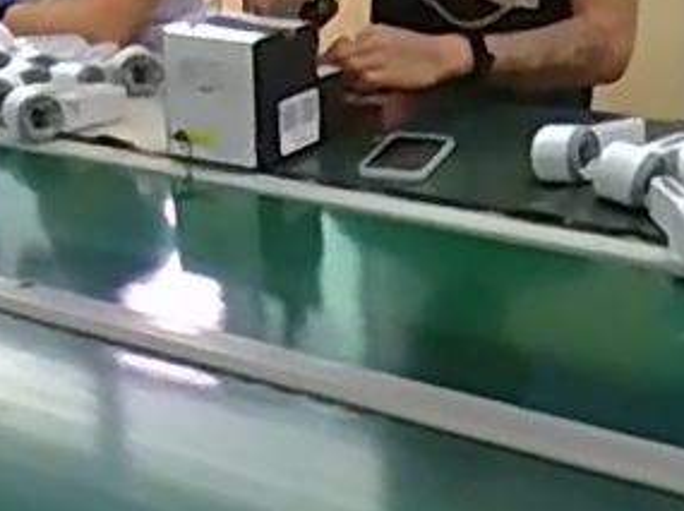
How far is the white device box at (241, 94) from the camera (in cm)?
151.4
